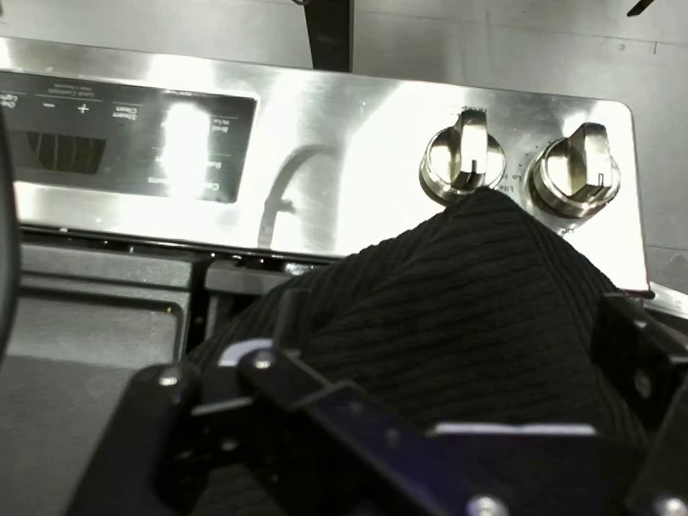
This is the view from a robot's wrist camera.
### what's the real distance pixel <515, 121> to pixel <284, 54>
111.2 cm

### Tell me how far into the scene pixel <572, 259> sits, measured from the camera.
26.8 cm

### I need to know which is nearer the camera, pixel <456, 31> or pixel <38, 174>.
pixel <38, 174>

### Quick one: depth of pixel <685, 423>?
8.8 cm

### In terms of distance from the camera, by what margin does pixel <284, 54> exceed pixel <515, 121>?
99.2 cm

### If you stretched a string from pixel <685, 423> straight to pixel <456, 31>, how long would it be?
140.7 cm

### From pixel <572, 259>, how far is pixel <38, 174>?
31.9 cm

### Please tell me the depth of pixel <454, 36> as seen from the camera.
133.5 cm

